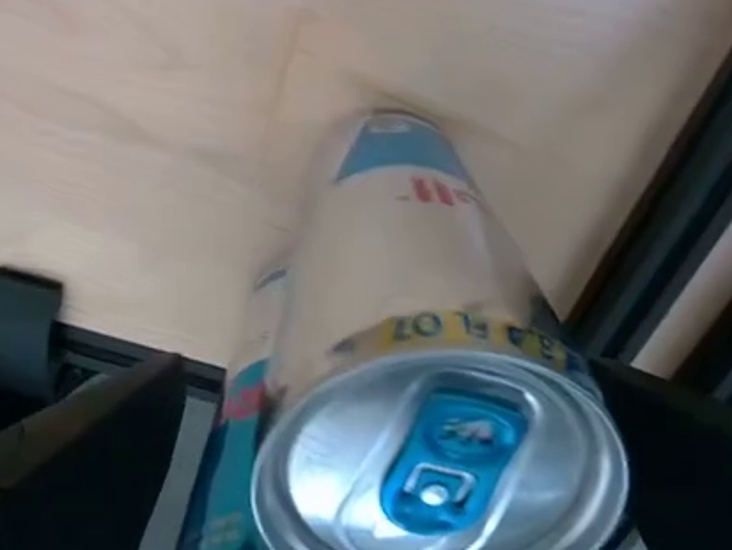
What depth would a depth sensor at the camera report for the blue-and-silver can at pixel 442,481?
Options: 5 inches | 3 inches | 8 inches | 13 inches
3 inches
